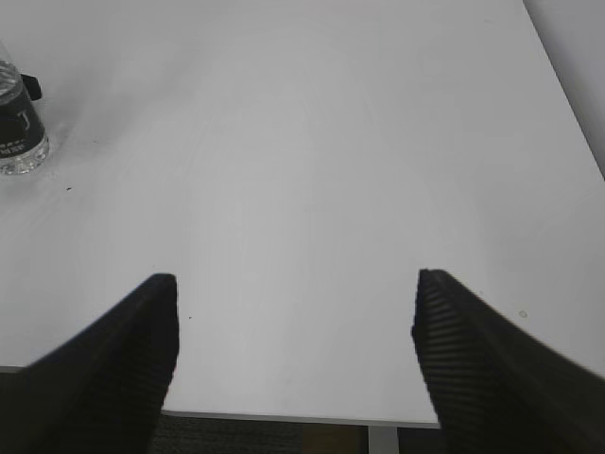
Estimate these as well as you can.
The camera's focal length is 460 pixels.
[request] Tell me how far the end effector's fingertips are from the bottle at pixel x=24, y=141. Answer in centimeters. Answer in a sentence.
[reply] I estimate 38.9 centimeters.
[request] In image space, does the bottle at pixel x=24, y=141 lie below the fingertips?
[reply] No.
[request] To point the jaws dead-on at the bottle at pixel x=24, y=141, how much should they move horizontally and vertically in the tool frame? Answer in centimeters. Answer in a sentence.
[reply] Move the gripper 23.7 centimeters to the left and 4.2 centimeters down.
